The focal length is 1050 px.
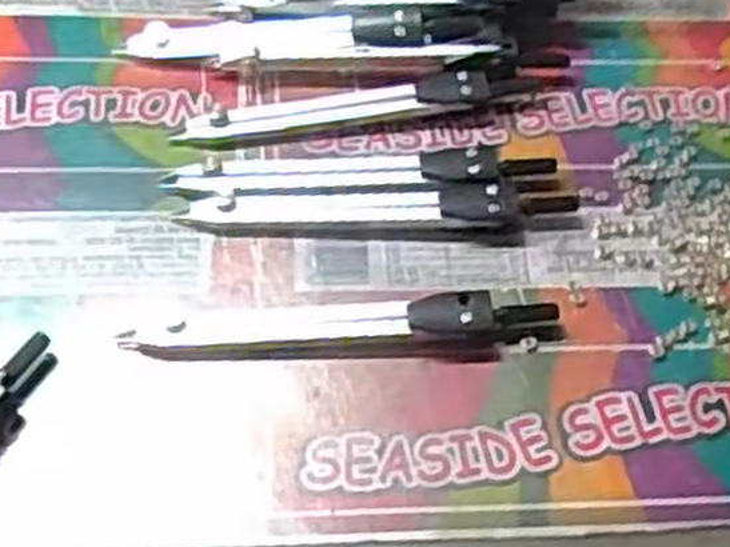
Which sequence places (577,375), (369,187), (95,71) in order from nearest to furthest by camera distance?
(577,375) < (369,187) < (95,71)

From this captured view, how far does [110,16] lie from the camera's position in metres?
0.360

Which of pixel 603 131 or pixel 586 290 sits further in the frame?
pixel 603 131

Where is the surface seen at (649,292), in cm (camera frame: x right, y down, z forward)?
(8.1, 0.6, 29.7)

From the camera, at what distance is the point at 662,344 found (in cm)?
28.6

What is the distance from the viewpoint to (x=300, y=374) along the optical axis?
0.279m

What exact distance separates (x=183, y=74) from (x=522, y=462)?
170 mm

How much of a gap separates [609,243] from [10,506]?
0.179 meters

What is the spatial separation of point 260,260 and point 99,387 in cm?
5.7

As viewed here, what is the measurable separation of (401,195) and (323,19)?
0.072m

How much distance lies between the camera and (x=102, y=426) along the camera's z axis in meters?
0.271

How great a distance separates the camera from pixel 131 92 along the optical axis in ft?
1.114

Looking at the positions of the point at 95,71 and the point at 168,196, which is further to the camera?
the point at 95,71

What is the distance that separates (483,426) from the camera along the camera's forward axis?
27.1 cm

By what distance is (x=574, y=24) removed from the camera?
36.0cm

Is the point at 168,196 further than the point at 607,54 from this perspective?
No

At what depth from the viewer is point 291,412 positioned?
0.895 feet

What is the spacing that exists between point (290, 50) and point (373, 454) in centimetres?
14.0

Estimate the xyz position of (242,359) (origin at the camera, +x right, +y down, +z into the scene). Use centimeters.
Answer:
(-3.3, 2.3, 28.3)

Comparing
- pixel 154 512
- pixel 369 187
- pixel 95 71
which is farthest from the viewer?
pixel 95 71

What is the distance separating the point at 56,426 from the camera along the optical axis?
0.887 feet

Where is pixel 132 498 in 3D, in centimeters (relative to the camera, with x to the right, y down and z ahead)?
(-5.7, 5.5, 25.8)

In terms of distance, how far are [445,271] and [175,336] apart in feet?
0.255
